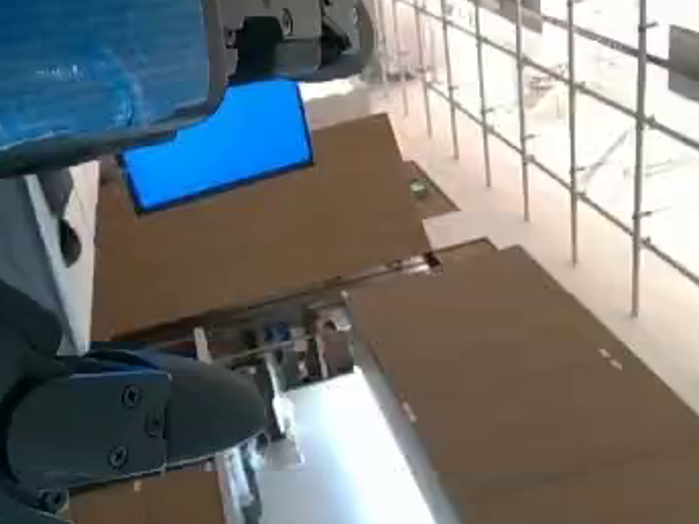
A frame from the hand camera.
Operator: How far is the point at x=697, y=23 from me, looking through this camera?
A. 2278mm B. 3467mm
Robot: B
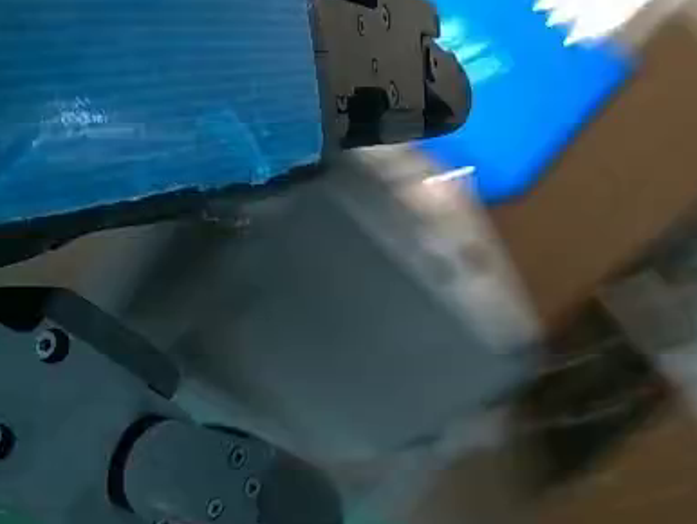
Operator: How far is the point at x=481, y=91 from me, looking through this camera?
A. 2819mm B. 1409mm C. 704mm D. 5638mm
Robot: B
